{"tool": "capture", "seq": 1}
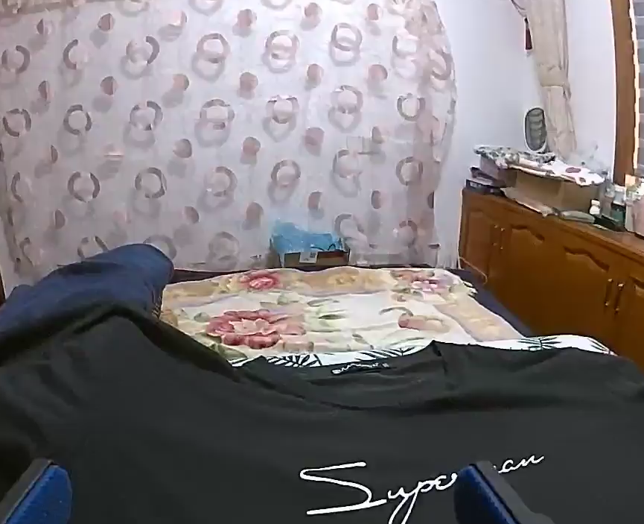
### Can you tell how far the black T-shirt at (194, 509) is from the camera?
0.8ft

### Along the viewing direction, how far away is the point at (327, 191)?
7.2ft

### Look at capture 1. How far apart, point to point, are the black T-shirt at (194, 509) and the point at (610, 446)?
1.1ft

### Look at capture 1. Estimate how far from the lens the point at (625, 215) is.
5.3ft

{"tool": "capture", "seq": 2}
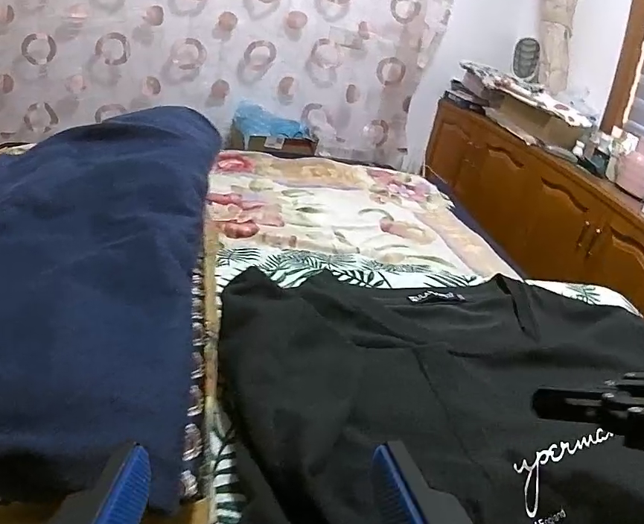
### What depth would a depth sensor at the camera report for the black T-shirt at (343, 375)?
0.9ft

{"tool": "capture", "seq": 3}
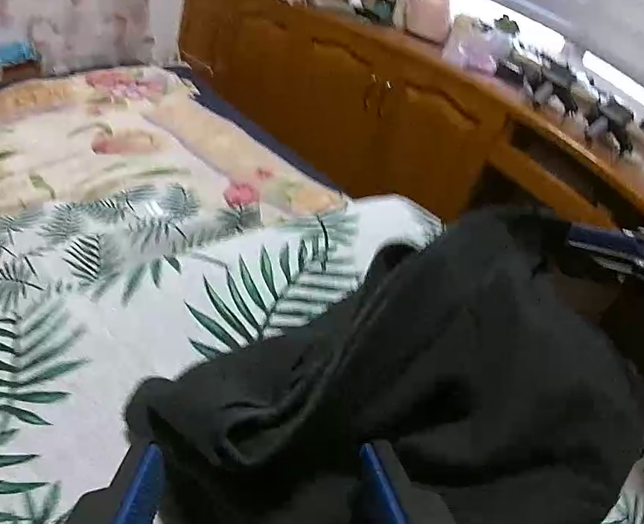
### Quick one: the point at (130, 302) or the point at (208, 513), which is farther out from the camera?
the point at (130, 302)

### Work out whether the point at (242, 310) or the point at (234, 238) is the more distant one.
the point at (234, 238)

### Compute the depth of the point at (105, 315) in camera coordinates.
0.6ft

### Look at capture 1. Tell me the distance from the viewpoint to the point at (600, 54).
5.6ft

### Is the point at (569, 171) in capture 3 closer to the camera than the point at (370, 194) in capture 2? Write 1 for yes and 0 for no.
1

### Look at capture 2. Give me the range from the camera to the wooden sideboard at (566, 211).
5.0ft

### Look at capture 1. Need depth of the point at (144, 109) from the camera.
6.1ft

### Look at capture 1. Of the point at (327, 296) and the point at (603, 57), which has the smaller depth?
the point at (327, 296)

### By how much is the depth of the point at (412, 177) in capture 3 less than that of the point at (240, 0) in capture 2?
1.2ft

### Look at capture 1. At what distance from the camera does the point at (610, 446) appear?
1.0ft

